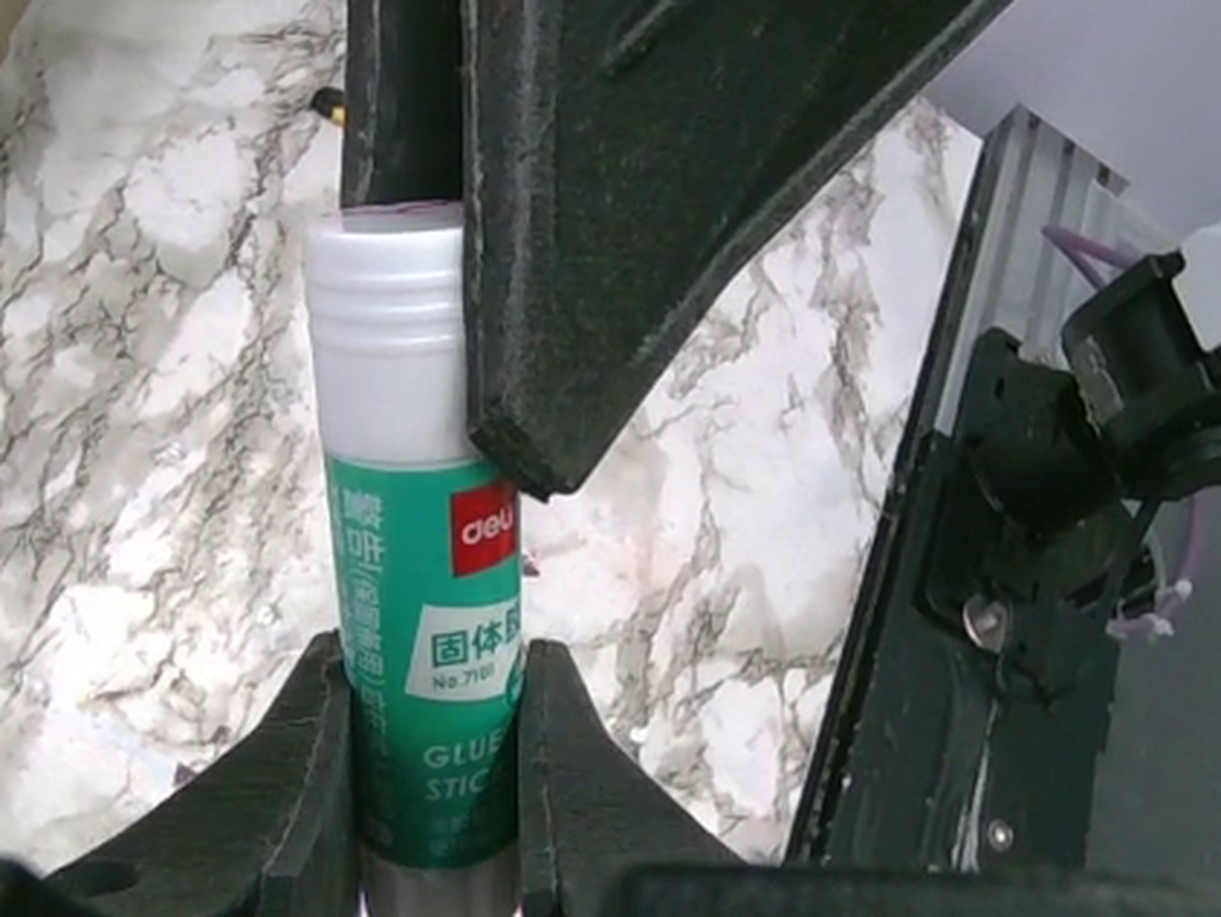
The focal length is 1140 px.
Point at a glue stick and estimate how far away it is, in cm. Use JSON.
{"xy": [420, 510], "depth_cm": 10.5}
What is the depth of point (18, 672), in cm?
35.5
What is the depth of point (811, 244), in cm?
60.3
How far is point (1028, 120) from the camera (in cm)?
73.6
